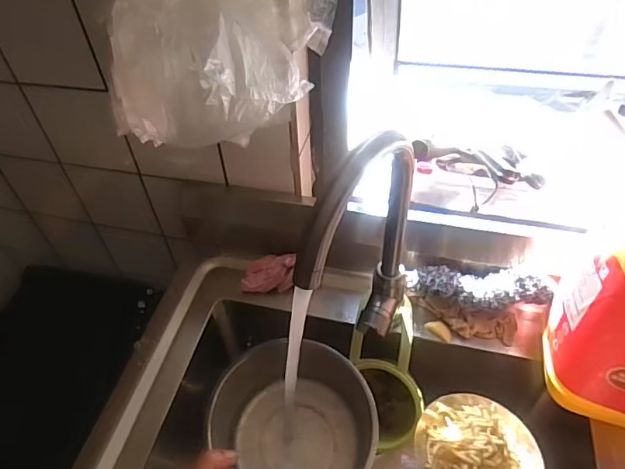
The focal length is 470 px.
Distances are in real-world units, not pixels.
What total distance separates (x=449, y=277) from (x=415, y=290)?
0.04 metres

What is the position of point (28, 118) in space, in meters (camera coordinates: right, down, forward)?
(-0.413, -0.168, 0.651)

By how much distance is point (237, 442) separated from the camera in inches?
20.61

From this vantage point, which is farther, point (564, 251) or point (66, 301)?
point (66, 301)

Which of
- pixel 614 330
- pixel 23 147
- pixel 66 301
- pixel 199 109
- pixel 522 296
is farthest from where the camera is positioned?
pixel 66 301

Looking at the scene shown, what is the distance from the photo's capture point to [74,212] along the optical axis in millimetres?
833

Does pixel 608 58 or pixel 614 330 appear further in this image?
pixel 608 58

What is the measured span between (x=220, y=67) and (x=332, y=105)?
27.7 cm

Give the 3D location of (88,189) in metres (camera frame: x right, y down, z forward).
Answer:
(-0.384, -0.078, 0.780)

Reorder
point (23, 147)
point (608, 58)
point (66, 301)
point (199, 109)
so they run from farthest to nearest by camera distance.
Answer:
point (66, 301), point (608, 58), point (23, 147), point (199, 109)

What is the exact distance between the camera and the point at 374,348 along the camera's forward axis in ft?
2.27

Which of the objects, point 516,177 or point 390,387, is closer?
point 516,177

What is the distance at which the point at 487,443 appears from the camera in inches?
18.94

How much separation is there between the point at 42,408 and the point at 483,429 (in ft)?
2.70

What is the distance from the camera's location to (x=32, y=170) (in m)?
0.76

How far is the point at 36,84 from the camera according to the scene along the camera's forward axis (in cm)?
62.7

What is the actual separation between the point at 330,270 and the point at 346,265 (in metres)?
0.28

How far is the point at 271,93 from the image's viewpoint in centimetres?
40.1

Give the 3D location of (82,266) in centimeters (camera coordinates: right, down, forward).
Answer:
(-49.5, 6.9, 98.7)

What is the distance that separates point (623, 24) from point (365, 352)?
2.121 feet

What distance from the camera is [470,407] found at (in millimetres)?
543

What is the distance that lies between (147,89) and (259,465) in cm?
40.2

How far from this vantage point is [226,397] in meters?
0.48
